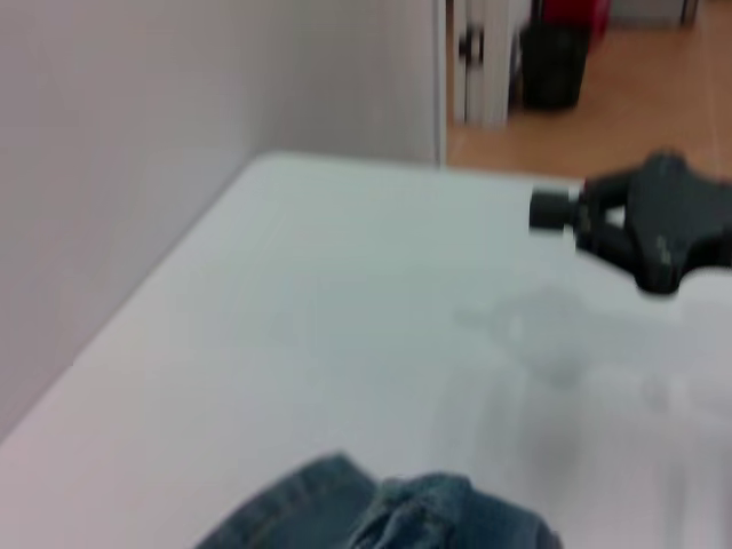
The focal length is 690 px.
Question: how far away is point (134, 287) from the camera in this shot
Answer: around 52.0 cm

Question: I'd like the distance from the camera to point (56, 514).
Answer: around 38.1 cm

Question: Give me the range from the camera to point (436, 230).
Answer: around 55.4 cm

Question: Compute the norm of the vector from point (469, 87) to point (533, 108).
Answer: around 23.1 cm

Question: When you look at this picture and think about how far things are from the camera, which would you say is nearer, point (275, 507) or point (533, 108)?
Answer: point (275, 507)

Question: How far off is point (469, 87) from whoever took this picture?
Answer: around 218.9 cm

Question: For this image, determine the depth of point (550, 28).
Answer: around 215.1 cm

